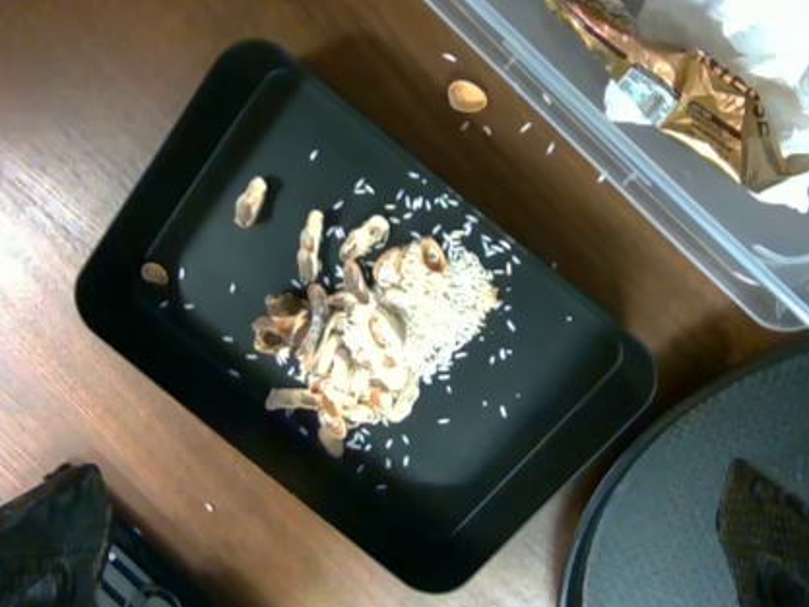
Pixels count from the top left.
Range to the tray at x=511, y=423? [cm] Somewhere near 36.2cm.
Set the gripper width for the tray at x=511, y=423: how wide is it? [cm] I'd put it at 18.6cm.
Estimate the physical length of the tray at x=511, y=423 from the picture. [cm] It measures roughly 27.3cm.
